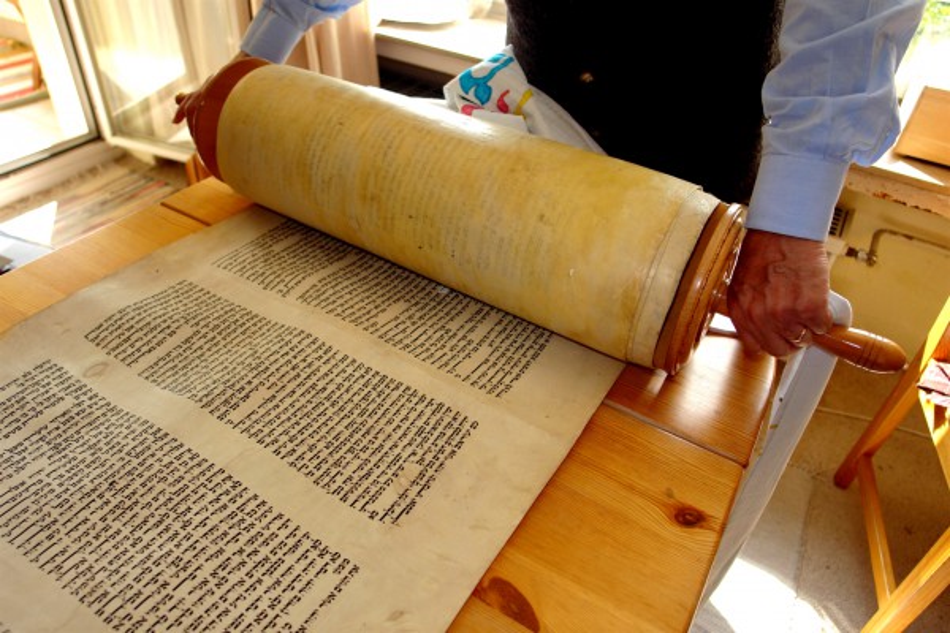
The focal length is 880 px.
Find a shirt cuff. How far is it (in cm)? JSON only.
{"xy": [795, 195], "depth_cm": 84.7}
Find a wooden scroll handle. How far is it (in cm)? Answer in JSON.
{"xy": [857, 347], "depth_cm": 81.3}
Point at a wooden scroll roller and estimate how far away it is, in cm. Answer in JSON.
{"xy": [478, 206], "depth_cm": 89.6}
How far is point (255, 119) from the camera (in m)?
1.005
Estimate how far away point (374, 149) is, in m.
0.947
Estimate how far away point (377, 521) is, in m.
0.726
